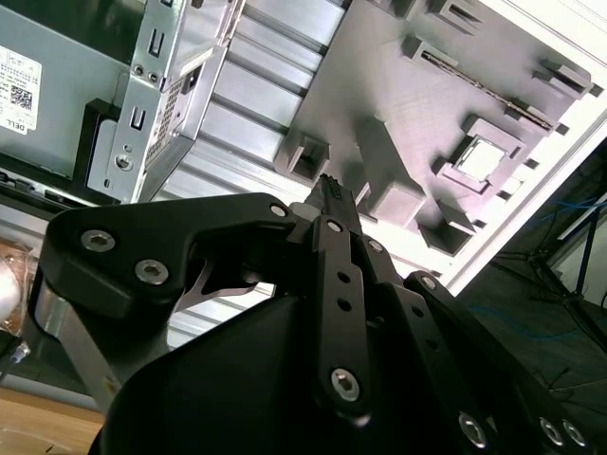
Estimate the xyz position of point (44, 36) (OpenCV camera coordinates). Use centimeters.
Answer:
(-12.3, -9.0, 17.7)

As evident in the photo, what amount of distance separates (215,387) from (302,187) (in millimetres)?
340

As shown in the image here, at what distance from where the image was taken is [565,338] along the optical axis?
1.74m

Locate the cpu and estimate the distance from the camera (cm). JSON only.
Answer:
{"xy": [481, 158], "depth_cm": 35.2}

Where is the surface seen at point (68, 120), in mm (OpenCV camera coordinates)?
(-125, -55, 198)

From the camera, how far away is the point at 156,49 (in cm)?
16.6

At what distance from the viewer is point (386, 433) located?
0.222ft

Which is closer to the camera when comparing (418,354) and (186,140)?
(418,354)

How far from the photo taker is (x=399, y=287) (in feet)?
0.35

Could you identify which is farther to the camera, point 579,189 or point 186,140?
point 579,189

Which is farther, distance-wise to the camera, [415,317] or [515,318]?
[515,318]

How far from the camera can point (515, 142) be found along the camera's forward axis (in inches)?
13.55

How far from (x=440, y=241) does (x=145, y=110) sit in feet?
1.04

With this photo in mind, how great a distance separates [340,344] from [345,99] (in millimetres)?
300

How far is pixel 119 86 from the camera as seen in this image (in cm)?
18.8

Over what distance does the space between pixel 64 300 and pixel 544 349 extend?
2.17 metres

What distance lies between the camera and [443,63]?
0.986 ft

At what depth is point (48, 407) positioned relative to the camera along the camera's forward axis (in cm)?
85.0
